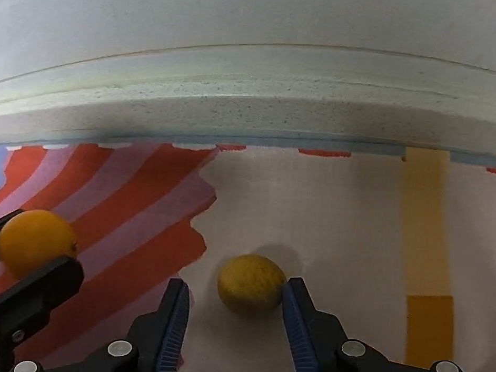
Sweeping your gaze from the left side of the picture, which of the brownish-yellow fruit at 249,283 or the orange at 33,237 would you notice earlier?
The orange.
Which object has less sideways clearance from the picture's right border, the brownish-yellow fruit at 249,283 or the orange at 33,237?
The brownish-yellow fruit.
